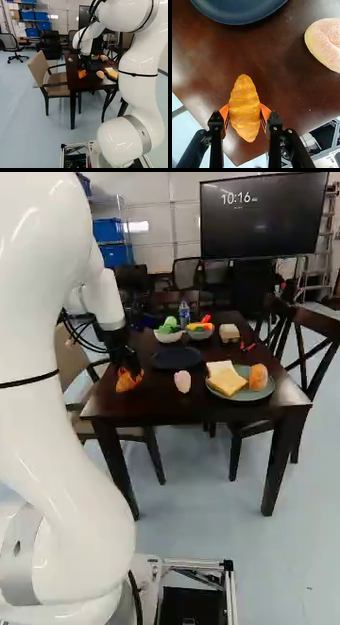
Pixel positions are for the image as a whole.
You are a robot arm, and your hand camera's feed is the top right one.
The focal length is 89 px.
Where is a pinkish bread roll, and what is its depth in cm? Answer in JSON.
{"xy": [336, 45], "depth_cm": 13.3}
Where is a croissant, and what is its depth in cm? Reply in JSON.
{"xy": [244, 100], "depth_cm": 15.3}
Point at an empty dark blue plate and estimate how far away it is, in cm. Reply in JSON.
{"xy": [237, 12], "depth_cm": 18.0}
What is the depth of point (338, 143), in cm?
45.9
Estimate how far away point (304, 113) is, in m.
0.216
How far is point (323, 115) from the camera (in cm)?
21.1
